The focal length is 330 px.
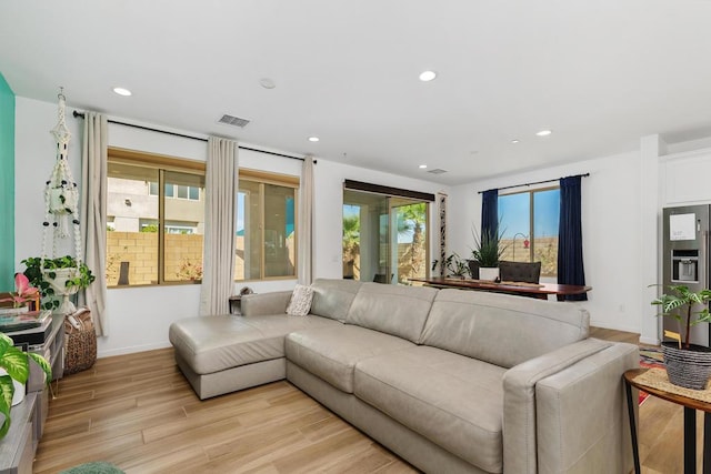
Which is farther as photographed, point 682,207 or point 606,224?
point 606,224

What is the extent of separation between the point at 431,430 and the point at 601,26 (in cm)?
268

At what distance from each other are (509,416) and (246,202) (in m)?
4.29

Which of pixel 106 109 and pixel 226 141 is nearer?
pixel 106 109

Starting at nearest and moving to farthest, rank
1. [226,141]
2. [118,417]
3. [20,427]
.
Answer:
[20,427]
[118,417]
[226,141]

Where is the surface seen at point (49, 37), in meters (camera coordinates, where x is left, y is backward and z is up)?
(2.14, -2.34, 1.40)

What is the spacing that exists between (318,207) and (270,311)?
218 centimetres

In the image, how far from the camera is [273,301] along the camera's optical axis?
3.69 meters

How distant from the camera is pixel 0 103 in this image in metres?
2.82

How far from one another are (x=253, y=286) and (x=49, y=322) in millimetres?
2583

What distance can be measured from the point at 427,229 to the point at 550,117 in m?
3.66

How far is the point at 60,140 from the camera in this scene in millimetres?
3162

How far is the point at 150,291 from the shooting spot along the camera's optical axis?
3.96m

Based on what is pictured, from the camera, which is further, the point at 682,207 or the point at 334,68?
the point at 682,207

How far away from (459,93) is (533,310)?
2.10 metres

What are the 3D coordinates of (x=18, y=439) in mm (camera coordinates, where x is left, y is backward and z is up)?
(1275, -1266, -764)

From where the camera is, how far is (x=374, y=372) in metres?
1.99

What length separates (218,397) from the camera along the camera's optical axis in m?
2.64

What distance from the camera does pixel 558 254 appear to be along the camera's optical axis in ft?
18.5

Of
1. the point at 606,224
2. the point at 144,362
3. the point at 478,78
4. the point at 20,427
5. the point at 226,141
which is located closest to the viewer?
the point at 20,427

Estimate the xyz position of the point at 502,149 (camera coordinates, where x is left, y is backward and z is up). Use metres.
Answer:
(-2.12, -4.82, 1.26)

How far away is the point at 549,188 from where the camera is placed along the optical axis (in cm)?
600

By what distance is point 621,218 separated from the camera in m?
5.07
